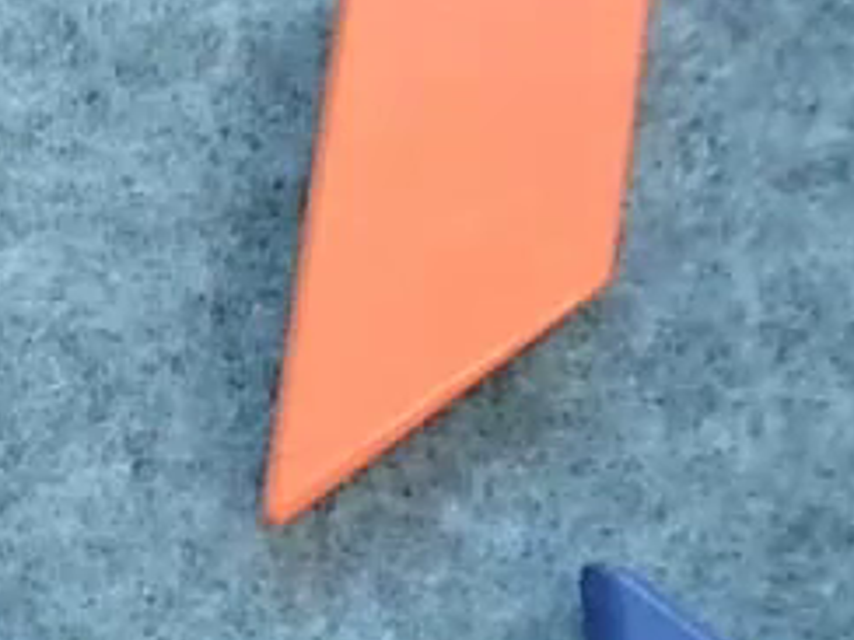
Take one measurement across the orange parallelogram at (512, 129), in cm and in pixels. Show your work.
True span ≈ 2.5 cm
Opposite edges: (324, 101), (632, 148)
Span in the image = √((632 − 324)² + (148 − 101)²) = 312 px
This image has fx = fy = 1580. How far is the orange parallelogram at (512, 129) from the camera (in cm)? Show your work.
Distance from the camera = focal length × true span ÷ span in the image = 1580 × 2.5 ÷ 312 = 12.7 cm
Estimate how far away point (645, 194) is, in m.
0.13
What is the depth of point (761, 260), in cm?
13.4
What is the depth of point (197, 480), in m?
0.13
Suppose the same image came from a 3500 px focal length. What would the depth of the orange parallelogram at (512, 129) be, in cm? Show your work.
Distance from the camera = focal length × true span ÷ span in the image = 3500 × 2.5 ÷ 312 = 28.0 cm
